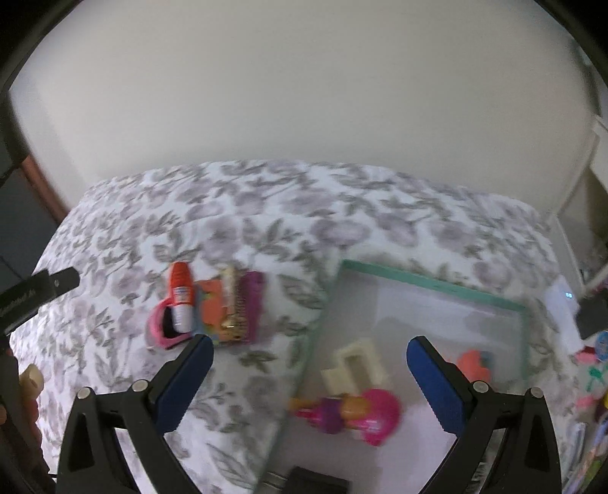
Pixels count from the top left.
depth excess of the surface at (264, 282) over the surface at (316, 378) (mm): 60
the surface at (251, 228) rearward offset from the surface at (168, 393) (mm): 227
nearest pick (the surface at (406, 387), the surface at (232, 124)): surface at (406, 387)
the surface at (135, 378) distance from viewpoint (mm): 191
